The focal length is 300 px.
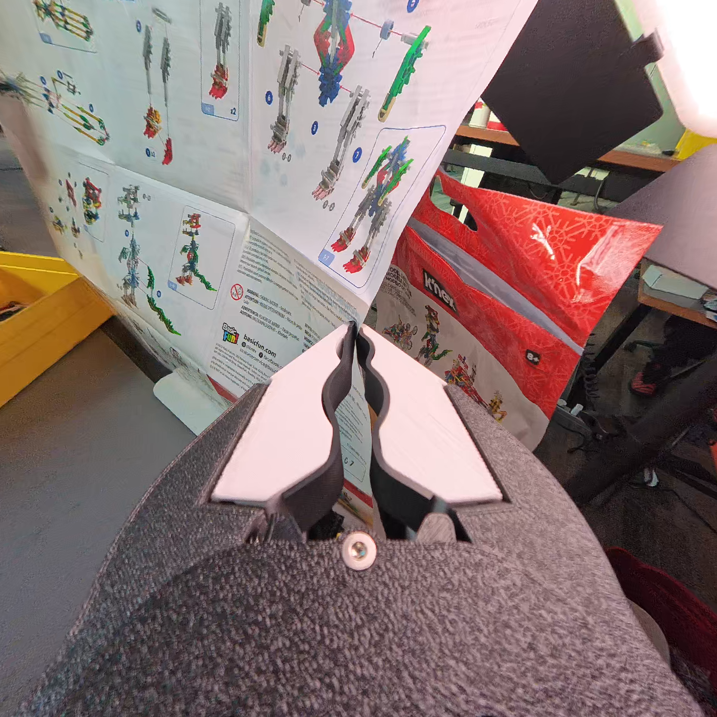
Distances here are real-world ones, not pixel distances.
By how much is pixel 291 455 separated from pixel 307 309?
9.4 cm

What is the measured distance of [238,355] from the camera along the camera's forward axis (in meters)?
0.213

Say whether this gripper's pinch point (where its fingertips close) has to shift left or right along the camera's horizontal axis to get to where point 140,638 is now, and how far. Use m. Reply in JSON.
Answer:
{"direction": "left", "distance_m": 0.031}

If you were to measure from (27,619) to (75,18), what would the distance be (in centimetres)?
47.0

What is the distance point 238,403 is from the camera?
89mm

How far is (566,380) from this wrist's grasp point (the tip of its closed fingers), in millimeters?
118

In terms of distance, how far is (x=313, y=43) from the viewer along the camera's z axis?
11.9cm

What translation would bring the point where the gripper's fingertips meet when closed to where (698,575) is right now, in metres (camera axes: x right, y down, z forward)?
(1.128, 0.733, 0.844)

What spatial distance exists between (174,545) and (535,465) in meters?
0.078

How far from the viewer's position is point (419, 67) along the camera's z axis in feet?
0.336

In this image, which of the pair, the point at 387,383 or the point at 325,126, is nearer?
the point at 387,383

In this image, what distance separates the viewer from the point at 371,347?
117mm

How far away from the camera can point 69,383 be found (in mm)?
455

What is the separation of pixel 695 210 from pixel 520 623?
0.245 metres

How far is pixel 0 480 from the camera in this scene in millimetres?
342

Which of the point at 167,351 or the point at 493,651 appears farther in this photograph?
the point at 167,351

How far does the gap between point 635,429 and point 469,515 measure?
0.291 metres

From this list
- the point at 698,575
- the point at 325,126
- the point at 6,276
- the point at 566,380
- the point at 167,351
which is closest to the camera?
the point at 325,126

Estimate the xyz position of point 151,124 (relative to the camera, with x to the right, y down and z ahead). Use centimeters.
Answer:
(-13.0, -14.7, 18.9)

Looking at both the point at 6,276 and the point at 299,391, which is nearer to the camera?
the point at 299,391

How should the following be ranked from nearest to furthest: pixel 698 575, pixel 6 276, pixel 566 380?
1. pixel 566 380
2. pixel 6 276
3. pixel 698 575

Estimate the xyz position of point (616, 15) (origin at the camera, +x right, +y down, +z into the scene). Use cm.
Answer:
(13.4, -17.8, 15.6)

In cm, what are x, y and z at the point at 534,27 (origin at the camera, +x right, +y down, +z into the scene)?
(10.0, -18.7, 17.0)

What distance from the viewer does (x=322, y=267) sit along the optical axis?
0.137 m

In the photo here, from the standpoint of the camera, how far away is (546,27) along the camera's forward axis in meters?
0.168

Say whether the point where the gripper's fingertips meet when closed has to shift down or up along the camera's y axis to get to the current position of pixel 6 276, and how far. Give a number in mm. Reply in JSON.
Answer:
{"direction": "up", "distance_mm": 135}

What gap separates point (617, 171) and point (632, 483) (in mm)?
1189
